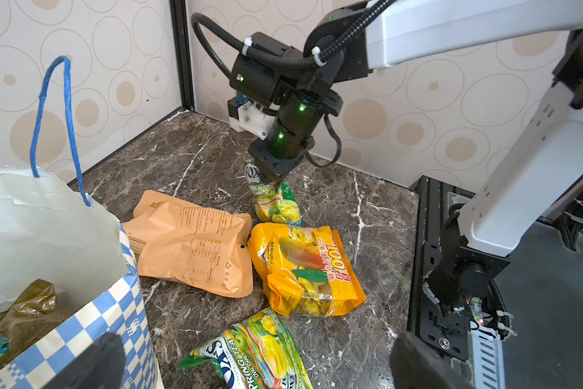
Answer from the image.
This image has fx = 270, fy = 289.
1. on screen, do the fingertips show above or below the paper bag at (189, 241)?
Below.
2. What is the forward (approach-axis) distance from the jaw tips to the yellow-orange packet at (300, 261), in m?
0.278 metres.
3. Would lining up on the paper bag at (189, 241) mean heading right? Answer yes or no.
No.
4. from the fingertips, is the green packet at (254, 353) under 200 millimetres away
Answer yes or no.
No.
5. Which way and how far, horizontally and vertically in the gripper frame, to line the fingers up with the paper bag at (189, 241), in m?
0.114 metres to the left, 0.196 metres down.
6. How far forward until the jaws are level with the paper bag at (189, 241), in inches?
12.8 inches.
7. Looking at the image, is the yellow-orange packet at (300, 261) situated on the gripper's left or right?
Right.
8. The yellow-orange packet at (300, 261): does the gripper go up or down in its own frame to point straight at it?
Down.
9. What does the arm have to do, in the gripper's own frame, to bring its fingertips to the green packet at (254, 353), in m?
0.001 metres to the left, 0.238 metres down, 0.162 metres forward.
